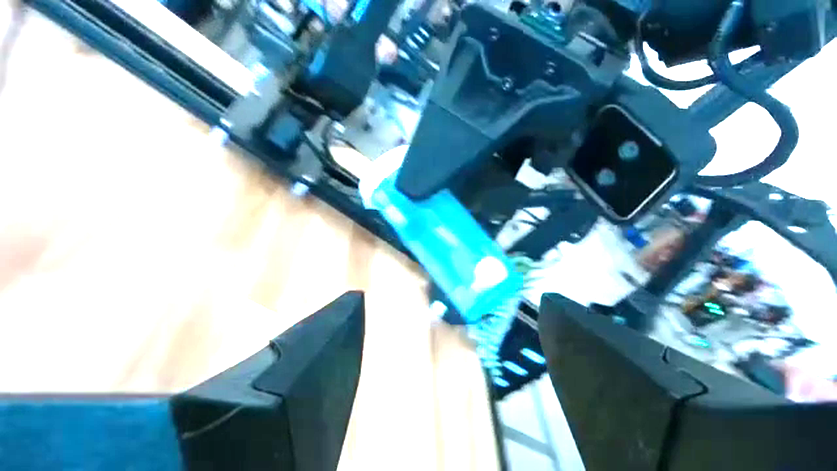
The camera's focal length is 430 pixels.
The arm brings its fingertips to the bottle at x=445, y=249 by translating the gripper 0.002 m to the left, 0.000 m up and 0.045 m forward.
